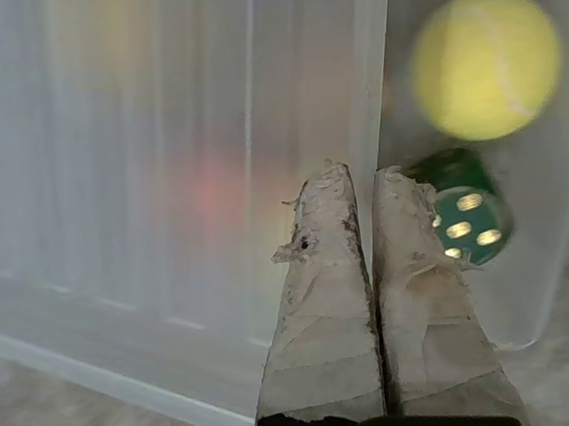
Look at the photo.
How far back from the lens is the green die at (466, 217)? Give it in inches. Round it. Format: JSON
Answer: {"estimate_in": 10}
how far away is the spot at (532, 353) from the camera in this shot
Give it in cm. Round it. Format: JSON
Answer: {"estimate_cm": 33}
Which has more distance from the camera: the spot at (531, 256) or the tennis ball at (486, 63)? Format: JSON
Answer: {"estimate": "spot at (531, 256)"}
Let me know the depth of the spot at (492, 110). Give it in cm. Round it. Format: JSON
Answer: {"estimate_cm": 22}
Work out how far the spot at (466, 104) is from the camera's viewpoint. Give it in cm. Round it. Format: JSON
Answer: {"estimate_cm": 22}
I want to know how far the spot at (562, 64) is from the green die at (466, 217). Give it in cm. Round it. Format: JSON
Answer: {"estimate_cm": 10}
